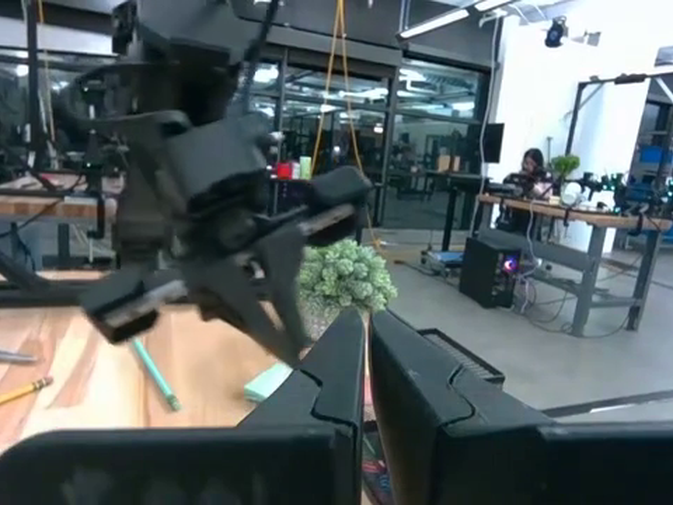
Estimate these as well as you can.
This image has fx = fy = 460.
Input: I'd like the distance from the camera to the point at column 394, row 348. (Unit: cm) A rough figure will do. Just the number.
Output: 9
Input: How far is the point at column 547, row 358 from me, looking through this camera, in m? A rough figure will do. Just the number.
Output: 2.81
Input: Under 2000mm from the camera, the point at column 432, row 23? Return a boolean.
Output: False
